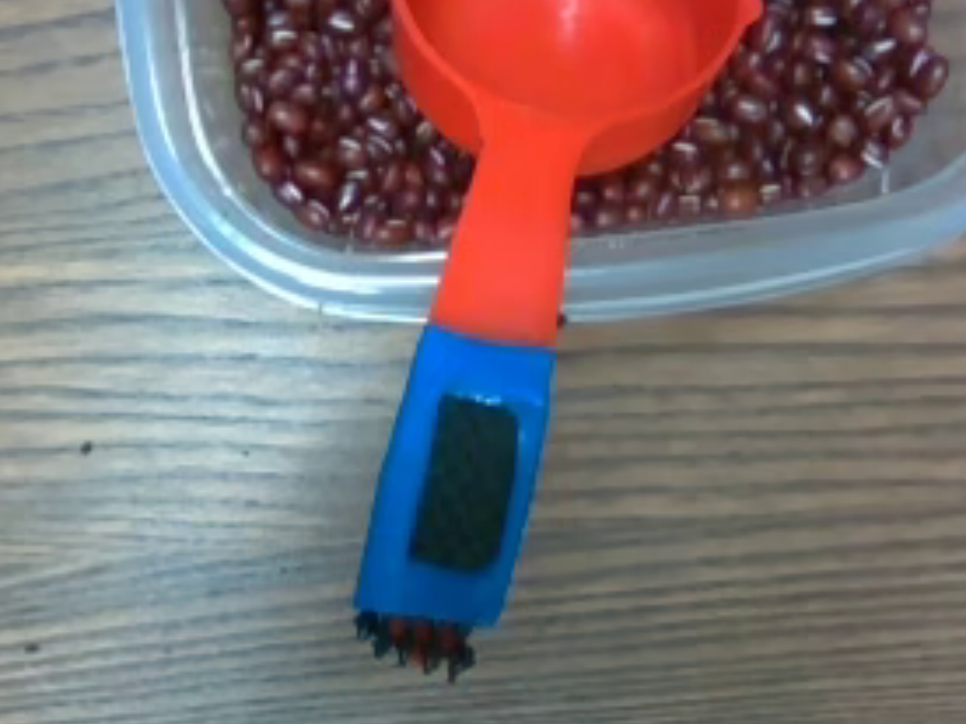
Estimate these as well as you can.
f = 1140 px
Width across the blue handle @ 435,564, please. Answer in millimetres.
Approximately 22 millimetres

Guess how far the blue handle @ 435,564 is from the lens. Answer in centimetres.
Approximately 17.0 centimetres

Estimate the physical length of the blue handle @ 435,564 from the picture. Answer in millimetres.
Approximately 43 millimetres

